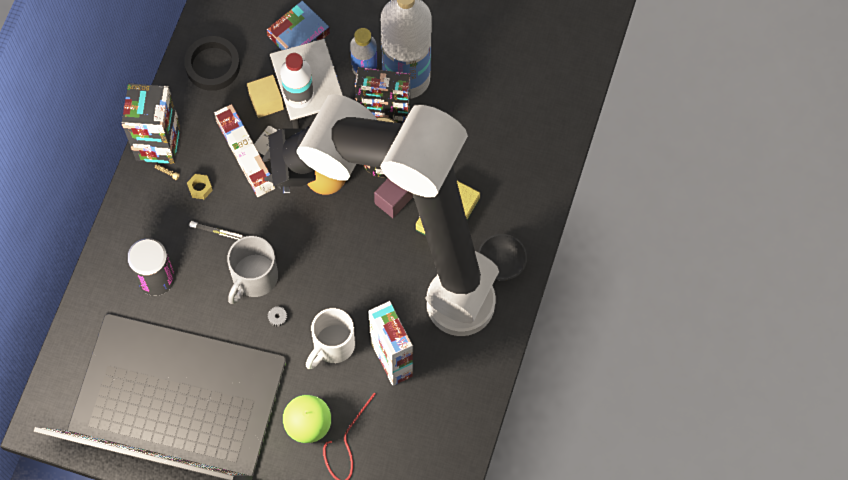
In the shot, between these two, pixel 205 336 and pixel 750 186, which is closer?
pixel 205 336

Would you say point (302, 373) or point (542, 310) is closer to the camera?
point (302, 373)

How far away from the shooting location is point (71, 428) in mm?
2962

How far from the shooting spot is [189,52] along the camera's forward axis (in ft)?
10.50

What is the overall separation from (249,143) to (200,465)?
617 mm

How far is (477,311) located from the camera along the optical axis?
2935 mm

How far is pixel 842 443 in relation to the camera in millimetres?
3780

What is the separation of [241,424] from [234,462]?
0.219ft

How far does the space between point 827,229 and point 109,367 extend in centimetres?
176.7

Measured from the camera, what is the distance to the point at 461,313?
293.1 cm

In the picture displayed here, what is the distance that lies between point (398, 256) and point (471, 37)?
457 millimetres

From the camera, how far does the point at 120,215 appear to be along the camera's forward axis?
3112 millimetres

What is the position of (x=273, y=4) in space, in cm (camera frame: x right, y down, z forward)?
(-28.4, -44.4, 326.2)

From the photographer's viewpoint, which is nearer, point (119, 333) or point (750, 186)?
point (119, 333)

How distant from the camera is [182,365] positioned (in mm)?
3002

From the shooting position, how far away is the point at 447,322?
3.01 m

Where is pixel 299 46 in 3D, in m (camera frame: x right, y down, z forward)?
(-0.226, -0.351, 3.138)

